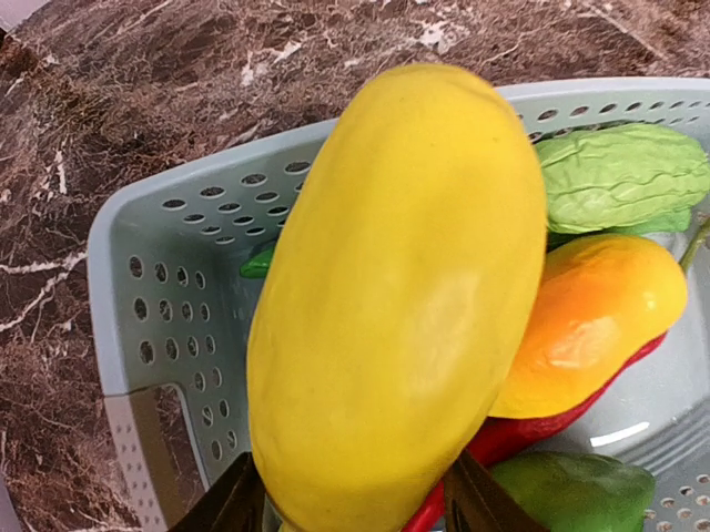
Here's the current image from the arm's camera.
is the spot at (655,180) closer than 0.3 meters to the camera
Yes

Distance of the spot at (558,304) from the lens (m)?
0.121 meters

Tell me if the spot at (223,200) is beyond 0.2 meters from the camera.
No

Verify: the spot at (369,242) has smaller depth from the camera than the spot at (640,336).
Yes

Q: distance between the spot at (223,200) and the spot at (190,137) (m)?
0.102 meters

Straight-line distance, the spot at (369,242) to the spot at (33,132) (m)?
0.316 meters

camera to the spot at (190,137) distance pls
I need it in m.
0.202 meters

From this vantage point, how far off is the spot at (33,132) (m)?
0.220 meters

